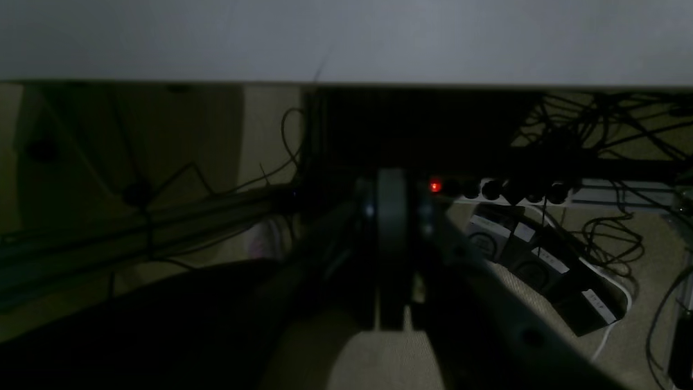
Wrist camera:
* **the power strip seen at (534, 193) depth estimate:** 68 cm
* **pixel (441, 234)/pixel (136, 113) farther from lens:** pixel (136, 113)
* **estimated 3D distance, the power strip seen at (534, 193) to pixel (289, 0):** 65 cm
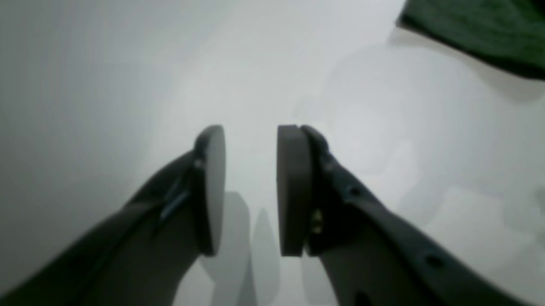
* **the t-shirt seen at (494, 7) depth estimate:** 19 cm
* **pixel (383, 116)/pixel (154, 233) farther from lens:** pixel (383, 116)
* **estimated 3D distance, pixel (268, 189) to pixel (154, 233):** 10 cm
